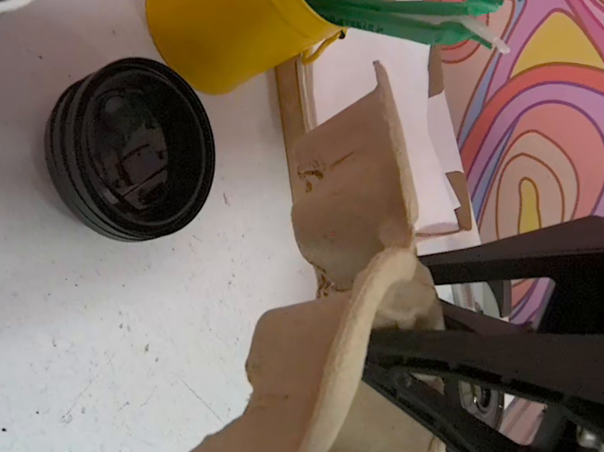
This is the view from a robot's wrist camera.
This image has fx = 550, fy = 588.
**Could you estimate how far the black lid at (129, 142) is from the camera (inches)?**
12.0 in

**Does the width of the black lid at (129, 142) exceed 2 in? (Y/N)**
Y

